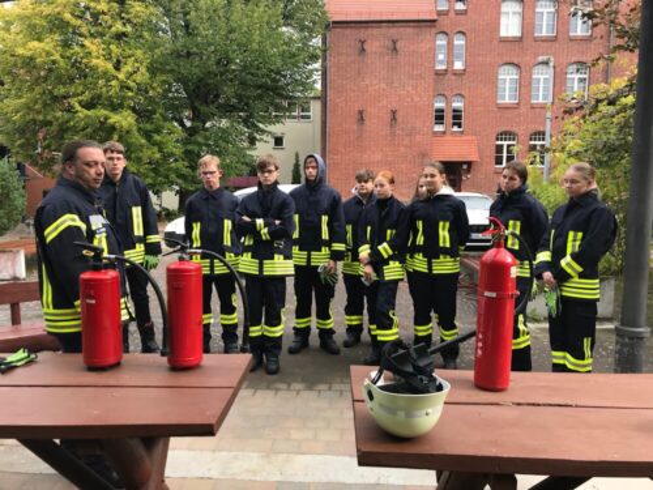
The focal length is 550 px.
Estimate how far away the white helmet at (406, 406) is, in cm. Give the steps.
Opposite edges: (363, 389), (450, 389)
Physical size ≈ 26.0 cm
Size in pixels = 450 - 363 = 87 px
Distance = focal length · physical size / size in pixels = 550 · 26.0 / 87 = 164.4 cm
